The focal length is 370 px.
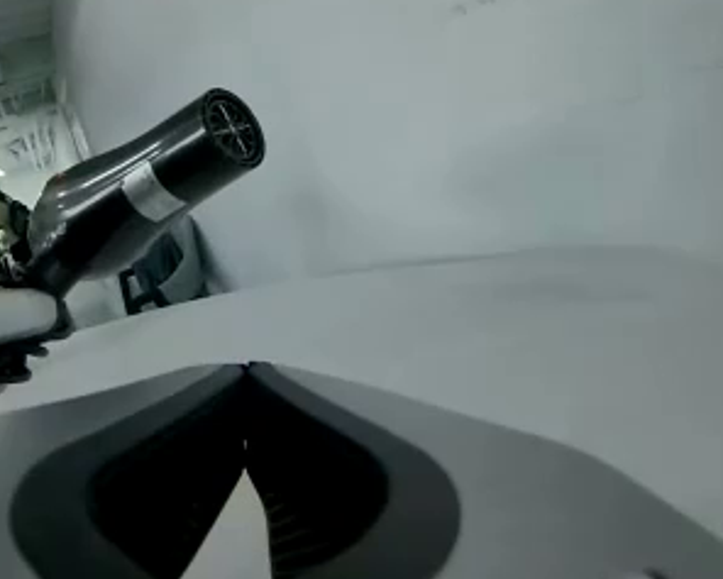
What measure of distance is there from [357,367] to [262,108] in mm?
627

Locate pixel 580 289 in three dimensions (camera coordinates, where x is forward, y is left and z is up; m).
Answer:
(0.401, -0.236, -0.008)

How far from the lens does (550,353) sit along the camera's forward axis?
13.35 inches

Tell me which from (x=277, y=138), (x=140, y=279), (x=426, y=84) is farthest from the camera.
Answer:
(x=140, y=279)

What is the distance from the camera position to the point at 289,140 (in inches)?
29.04

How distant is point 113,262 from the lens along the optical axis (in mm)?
194

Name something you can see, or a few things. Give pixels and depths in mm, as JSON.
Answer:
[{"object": "dryer", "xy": [145, 182], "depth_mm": 158}]

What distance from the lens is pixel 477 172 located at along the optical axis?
51.5cm

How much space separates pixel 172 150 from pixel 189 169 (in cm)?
1.3

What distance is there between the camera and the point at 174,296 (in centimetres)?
118.6

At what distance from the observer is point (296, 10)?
0.54m

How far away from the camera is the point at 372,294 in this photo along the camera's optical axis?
53.1 centimetres

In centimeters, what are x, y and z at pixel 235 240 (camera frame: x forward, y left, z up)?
(115.8, 40.7, 15.2)

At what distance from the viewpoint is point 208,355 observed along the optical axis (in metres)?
0.49

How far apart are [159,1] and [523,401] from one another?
49.88 inches

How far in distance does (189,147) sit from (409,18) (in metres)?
0.46

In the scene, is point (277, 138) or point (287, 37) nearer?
point (287, 37)

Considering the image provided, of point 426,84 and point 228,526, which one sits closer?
point 228,526
